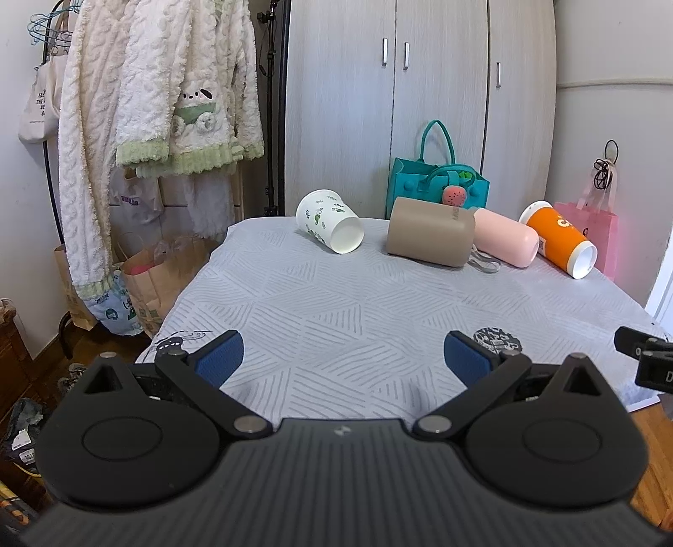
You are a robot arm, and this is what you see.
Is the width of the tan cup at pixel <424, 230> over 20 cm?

nope

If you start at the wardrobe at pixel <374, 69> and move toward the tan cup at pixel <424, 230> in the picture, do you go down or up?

down

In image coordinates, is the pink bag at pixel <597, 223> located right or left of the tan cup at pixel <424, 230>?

right

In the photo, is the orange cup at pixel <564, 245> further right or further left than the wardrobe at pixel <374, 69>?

right

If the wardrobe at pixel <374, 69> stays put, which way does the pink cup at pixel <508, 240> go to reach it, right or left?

left

